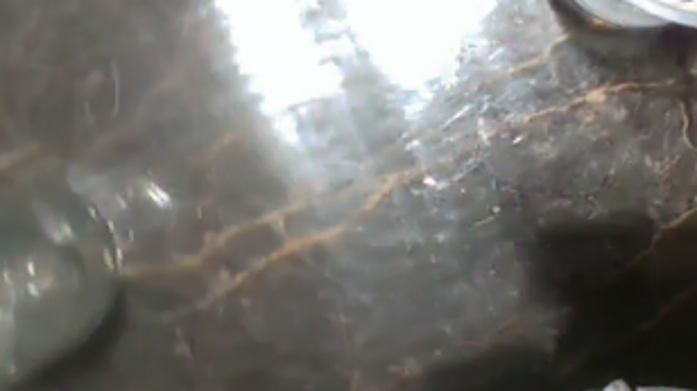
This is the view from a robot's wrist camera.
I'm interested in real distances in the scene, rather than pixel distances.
pixel (661, 148)–pixel (166, 365) distance: 20.5cm.
pixel (166, 365) depth (from camera): 40.0cm.
depth of pixel (487, 166): 38.0cm.
pixel (661, 148) distance to camera: 37.3cm.
real distance pixel (277, 328) to pixel (487, 166): 10.1cm.
